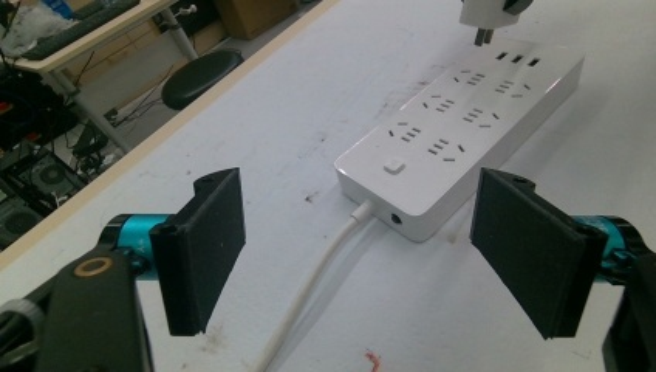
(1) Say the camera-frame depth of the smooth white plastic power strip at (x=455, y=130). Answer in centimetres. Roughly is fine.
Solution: Along the camera's viewing axis, the smooth white plastic power strip at (x=455, y=130) is 25 centimetres out.
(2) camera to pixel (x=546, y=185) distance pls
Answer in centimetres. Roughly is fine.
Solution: Measured from the camera, pixel (x=546, y=185) is 23 centimetres away.
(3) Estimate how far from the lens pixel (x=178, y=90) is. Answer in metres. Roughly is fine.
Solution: The z-distance from the camera to pixel (x=178, y=90) is 1.11 metres.
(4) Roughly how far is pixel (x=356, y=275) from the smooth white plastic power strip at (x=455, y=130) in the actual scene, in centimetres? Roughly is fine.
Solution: Measured in 3D, the distance from pixel (x=356, y=275) to the smooth white plastic power strip at (x=455, y=130) is 13 centimetres.
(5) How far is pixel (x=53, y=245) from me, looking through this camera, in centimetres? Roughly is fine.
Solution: Measured from the camera, pixel (x=53, y=245) is 34 centimetres away.
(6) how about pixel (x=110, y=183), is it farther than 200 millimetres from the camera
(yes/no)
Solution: Yes.
